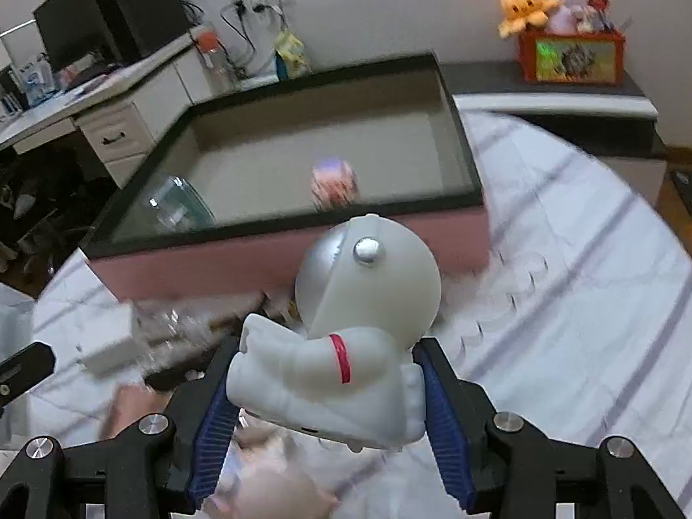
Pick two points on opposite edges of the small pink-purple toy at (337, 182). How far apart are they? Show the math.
Real span: about 2.7 cm
Edges: (311, 187), (356, 179)
Span in the image = sqrt((356 - 311)^2 + (187 - 179)^2) = 46 px
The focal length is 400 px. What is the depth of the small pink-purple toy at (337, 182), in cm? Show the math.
Distance = focal length * real span / span in the image = 400 * 2.7 / 46 = 23.5 cm
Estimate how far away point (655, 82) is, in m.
0.976
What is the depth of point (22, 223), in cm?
147.6
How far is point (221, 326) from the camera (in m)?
0.227
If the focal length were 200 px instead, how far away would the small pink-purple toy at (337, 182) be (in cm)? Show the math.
Distance = focal length * real span / span in the image = 200 * 2.7 / 46 = 11.7 cm
